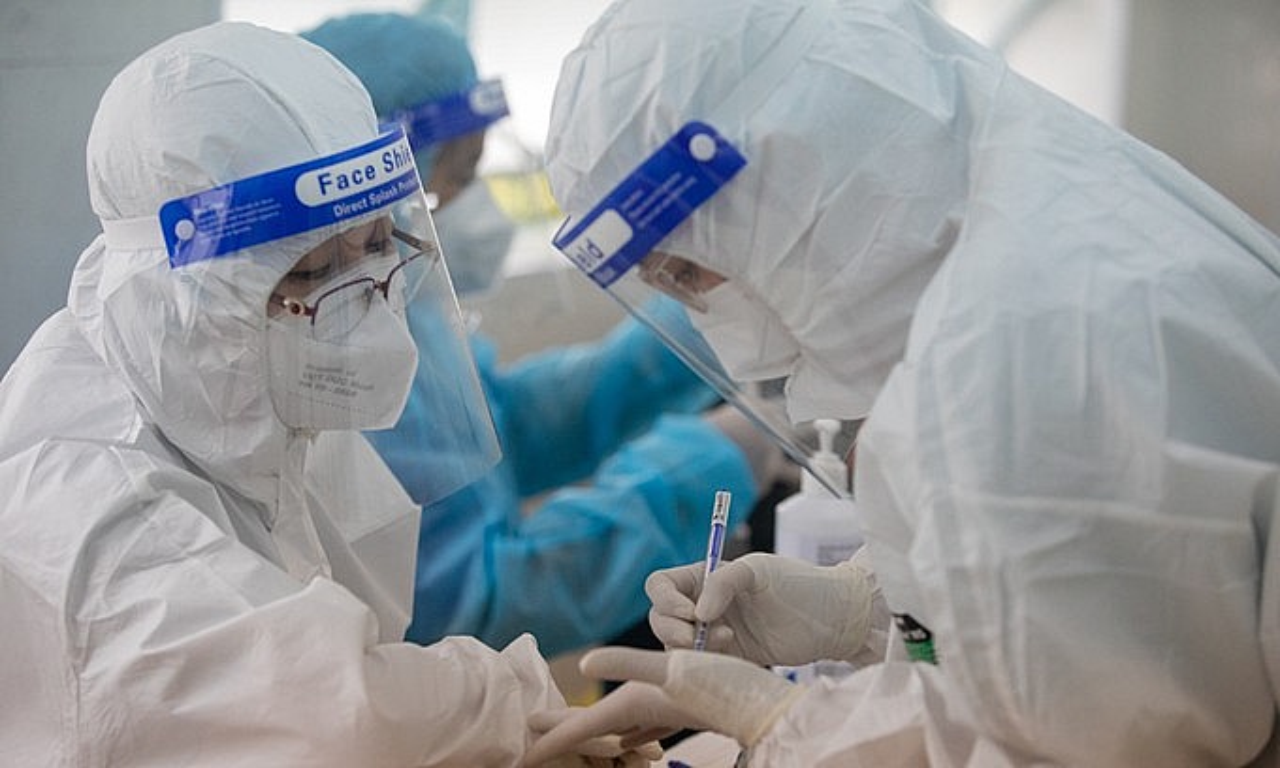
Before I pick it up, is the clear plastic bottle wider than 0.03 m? Yes.
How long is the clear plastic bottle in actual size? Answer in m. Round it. 0.2
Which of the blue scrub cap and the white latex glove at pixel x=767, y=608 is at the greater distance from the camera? blue scrub cap
